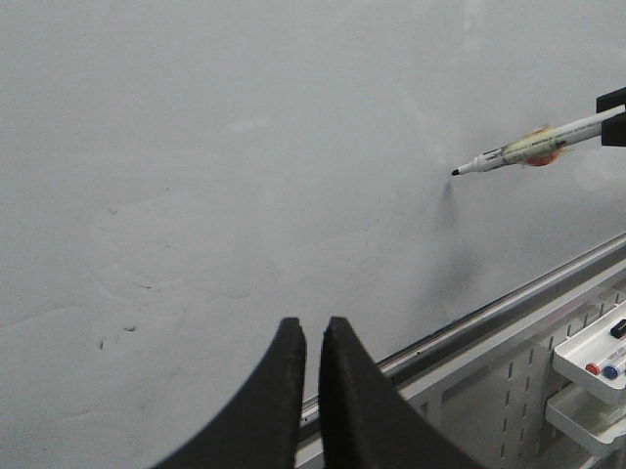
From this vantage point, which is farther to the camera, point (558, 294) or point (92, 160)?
point (558, 294)

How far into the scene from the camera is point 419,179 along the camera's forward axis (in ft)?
1.276

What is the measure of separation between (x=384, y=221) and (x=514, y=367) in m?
0.315

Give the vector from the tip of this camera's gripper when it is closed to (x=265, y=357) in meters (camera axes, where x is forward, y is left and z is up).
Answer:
(-0.025, 0.009, 0.006)

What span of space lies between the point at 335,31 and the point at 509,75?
186 mm

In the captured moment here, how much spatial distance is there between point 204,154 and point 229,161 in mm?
16

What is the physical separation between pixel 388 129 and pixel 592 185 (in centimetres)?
31.9

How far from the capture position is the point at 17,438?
0.877 feet

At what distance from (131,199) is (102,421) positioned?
0.137m

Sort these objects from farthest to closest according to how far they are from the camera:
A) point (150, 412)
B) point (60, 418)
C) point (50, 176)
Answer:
point (150, 412) > point (60, 418) > point (50, 176)

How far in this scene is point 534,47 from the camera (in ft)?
1.391

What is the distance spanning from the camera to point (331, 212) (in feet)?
1.138

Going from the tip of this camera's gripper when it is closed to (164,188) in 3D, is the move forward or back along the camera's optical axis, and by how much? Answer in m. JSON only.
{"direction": "forward", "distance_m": 0.159}

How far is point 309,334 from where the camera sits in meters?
0.368

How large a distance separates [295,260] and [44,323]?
0.512 ft

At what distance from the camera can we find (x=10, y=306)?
24.8 cm

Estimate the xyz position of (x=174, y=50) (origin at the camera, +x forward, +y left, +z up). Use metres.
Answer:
(0.258, 0.074, 0.088)

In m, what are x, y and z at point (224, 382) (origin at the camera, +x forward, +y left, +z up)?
(0.335, 0.062, -0.116)

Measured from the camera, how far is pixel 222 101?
28.0 cm

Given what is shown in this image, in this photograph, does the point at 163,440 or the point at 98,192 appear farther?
the point at 163,440

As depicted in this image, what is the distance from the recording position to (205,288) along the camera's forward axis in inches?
12.07

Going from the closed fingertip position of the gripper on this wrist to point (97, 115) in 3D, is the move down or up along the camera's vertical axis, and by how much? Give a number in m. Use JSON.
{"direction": "up", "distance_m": 0.083}

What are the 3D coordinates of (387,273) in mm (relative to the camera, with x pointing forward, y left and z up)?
(397, -61, -48)

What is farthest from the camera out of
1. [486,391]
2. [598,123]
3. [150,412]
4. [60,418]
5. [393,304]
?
[486,391]

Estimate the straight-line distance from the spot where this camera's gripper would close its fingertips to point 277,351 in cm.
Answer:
2.5

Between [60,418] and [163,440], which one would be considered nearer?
[60,418]

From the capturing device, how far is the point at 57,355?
0.267 metres
